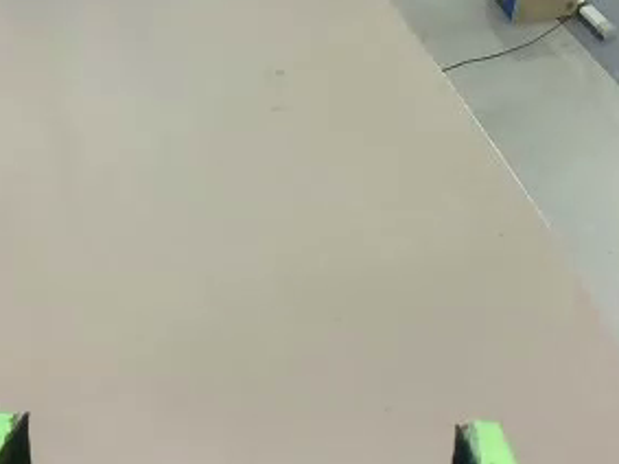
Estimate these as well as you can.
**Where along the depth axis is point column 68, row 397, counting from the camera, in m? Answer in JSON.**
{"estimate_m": 0.586}

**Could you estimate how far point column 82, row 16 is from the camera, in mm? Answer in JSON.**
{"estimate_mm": 930}

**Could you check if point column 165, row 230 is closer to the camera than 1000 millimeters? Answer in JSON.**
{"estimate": true}

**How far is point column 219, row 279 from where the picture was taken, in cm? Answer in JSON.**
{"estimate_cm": 66.5}

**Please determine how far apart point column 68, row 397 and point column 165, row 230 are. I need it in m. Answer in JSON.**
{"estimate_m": 0.183}

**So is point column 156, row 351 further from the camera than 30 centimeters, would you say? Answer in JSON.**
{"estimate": true}

